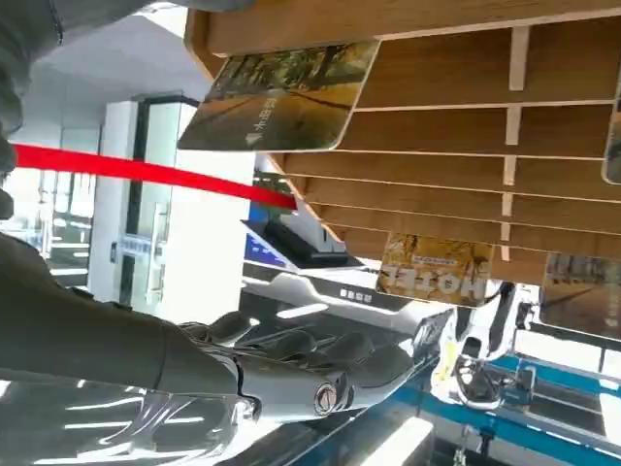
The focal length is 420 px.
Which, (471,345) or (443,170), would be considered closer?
(443,170)

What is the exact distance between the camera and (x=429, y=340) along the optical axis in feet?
17.655

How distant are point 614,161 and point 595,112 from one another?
35mm

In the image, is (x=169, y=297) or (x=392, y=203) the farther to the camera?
(x=169, y=297)

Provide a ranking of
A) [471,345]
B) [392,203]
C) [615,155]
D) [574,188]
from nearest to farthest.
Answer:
1. [615,155]
2. [574,188]
3. [392,203]
4. [471,345]

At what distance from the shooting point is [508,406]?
4.232 m

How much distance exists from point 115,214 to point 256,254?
555.6 centimetres

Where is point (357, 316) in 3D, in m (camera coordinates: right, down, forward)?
(0.924, 1.642, 8.346)

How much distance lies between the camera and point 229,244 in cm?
396.6

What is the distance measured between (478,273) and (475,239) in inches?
0.72

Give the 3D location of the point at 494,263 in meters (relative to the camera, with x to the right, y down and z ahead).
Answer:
(0.103, 0.017, 0.238)

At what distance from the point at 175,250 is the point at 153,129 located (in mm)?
1069

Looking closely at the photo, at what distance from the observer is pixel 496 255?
0.238 metres

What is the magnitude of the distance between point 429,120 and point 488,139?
2.4 cm

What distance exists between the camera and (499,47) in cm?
13.0

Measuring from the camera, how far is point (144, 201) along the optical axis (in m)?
3.566

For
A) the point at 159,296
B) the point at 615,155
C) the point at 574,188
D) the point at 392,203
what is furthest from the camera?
the point at 159,296

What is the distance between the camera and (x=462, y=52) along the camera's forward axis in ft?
0.443

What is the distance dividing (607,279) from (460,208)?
2.88 inches

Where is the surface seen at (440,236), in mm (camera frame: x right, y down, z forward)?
(72, 2, 236)

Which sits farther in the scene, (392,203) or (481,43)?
(392,203)

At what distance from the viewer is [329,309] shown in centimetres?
870.3

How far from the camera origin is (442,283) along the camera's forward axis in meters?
0.231
